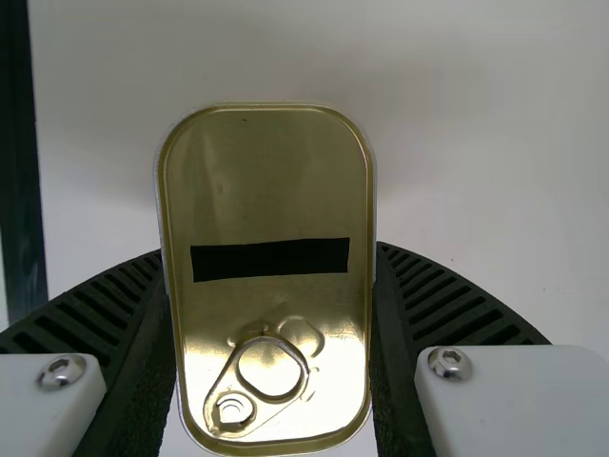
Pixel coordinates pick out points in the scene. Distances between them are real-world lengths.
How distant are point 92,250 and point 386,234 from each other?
136 millimetres

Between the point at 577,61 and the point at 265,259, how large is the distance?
0.592 ft

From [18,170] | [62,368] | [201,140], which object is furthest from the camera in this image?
[18,170]

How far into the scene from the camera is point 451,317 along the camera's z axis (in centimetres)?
8.3

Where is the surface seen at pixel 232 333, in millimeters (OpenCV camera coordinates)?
(-19, 28, 98)

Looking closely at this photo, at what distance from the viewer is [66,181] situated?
163 millimetres

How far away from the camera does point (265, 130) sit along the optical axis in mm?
93

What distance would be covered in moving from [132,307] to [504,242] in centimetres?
17.2

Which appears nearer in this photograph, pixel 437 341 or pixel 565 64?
pixel 437 341

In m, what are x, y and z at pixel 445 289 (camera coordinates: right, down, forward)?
(0.034, 0.015, 0.090)

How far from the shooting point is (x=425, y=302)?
0.287ft

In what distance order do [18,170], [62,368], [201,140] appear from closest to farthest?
1. [62,368]
2. [201,140]
3. [18,170]

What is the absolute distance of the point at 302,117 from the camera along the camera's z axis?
0.094 metres

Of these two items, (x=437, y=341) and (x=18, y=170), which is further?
(x=18, y=170)

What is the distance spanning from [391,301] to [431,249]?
0.103 m

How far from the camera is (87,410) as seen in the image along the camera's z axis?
2.35 inches

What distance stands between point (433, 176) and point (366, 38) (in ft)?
0.228

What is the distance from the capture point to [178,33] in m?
0.157

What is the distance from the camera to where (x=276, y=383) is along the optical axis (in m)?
0.100

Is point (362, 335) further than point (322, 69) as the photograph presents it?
No

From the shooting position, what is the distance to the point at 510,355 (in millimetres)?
65

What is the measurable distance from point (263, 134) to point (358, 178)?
2.7 cm

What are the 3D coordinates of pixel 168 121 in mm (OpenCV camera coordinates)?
(-59, -46, 162)
